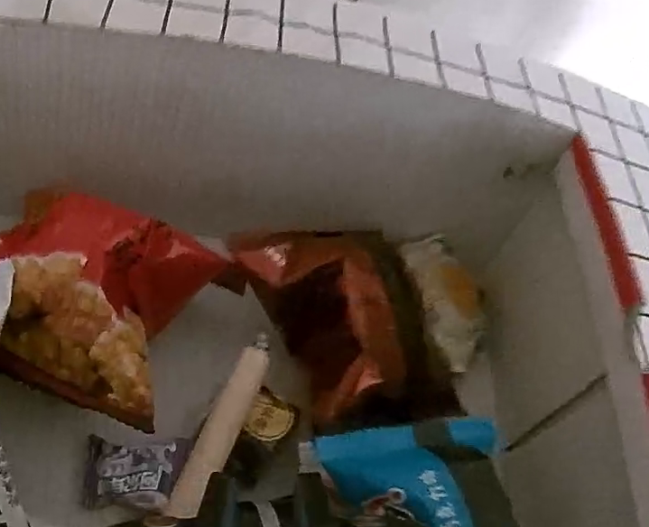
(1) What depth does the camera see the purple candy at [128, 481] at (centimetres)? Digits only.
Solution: 21.7
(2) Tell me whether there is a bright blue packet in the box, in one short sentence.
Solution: Yes, there is a bright blue packet in the box.
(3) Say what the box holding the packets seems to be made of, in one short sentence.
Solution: The box seems to be made of cardboard.
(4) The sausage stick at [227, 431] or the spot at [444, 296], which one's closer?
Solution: sausage stick
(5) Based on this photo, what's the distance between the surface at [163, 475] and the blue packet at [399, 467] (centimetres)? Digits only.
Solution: 8.0
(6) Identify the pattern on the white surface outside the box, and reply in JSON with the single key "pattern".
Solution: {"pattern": "grid of dark lines"}
